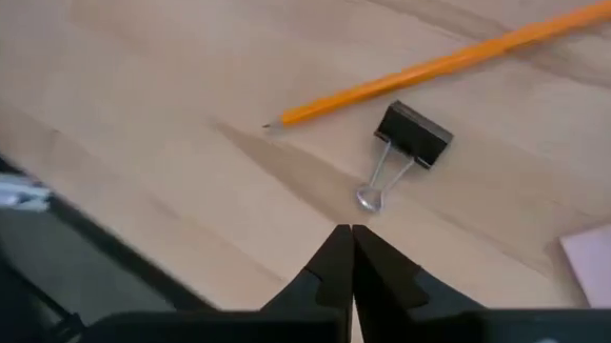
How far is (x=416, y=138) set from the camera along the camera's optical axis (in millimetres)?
154

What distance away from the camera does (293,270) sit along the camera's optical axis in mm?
206

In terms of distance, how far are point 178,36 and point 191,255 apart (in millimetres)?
141

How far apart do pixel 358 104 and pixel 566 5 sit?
93 mm

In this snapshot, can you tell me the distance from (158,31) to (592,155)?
9.34 inches

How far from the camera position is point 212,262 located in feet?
0.75

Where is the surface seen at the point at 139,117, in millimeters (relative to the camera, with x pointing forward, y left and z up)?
(233, 110, 36)

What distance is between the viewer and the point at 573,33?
13.3cm

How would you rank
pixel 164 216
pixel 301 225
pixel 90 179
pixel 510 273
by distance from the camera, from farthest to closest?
pixel 90 179 > pixel 164 216 > pixel 301 225 > pixel 510 273

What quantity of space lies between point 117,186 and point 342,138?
17.4 cm

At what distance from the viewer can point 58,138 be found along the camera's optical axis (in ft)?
0.88

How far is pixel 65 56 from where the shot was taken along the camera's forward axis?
250 millimetres

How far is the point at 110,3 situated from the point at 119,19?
0.01 m

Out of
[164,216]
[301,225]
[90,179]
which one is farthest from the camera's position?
[90,179]

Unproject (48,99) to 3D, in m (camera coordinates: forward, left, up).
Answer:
(0.265, 0.191, 0.054)

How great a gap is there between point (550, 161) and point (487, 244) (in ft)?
0.15

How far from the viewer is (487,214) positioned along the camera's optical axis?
0.16m

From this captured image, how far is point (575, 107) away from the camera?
0.448 feet

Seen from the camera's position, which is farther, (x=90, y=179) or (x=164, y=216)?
(x=90, y=179)

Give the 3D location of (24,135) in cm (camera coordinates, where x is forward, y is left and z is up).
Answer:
(28.4, 22.4, 2.9)

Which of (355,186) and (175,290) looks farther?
(175,290)

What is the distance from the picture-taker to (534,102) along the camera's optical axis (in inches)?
5.59

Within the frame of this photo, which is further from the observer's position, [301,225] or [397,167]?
[301,225]
